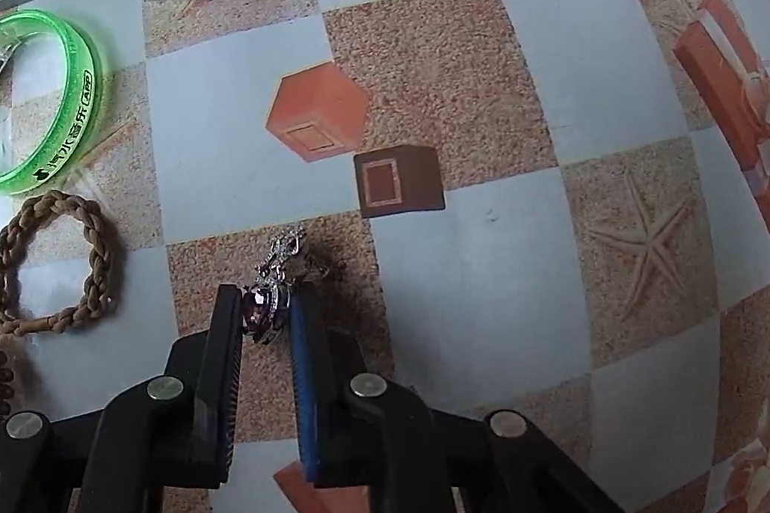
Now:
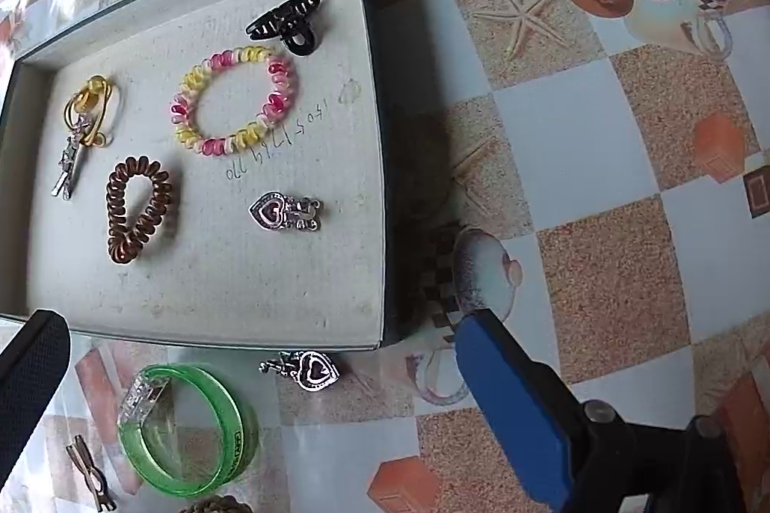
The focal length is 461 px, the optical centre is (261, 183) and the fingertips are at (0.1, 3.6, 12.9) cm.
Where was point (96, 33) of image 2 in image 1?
out of view
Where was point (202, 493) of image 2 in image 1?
[34, 182]
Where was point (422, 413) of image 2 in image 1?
[330, 8]
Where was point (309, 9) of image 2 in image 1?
out of view
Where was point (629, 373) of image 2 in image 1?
out of view
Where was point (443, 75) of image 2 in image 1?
out of view
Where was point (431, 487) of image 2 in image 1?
[358, 106]
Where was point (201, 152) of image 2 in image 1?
out of view
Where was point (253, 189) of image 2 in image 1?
out of view
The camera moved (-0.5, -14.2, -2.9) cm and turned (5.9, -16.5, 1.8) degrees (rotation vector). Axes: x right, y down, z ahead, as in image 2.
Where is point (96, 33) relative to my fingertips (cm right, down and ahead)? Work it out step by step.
Match in image 1: out of view, so can't triangulate
Depth ≈ 31.6 cm
Right of the camera ≈ -12.3 cm
Down from the camera ≈ -11.3 cm
Offset = (right, down, depth) − fingertips = (-12.3, -11.3, 31.6) − (0.1, 3.6, 12.9) = (-12.4, -14.9, 18.7) cm
If I closed now, would that point be between the fingertips? no
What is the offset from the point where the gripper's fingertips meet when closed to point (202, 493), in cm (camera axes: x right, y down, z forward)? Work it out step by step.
Match in image 1: (34, 182)
Lens distortion: too large to triangulate
Depth ≈ 19.5 cm
Right of the camera ≈ -3.0 cm
Down from the camera ≈ 15.8 cm
Offset = (right, down, depth) − fingertips = (-3.0, 15.8, 19.5) − (0.1, 3.6, 12.9) = (-3.1, 12.2, 6.6) cm
If I closed now, would that point be between the fingertips? no
